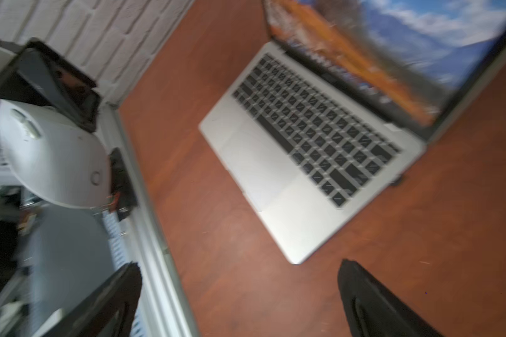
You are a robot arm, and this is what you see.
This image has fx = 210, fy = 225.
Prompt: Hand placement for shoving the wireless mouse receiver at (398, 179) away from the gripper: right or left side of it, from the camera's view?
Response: Left

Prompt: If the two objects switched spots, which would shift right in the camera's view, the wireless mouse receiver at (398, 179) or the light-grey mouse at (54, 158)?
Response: The light-grey mouse

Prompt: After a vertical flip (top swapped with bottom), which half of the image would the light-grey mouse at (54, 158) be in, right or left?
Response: Left

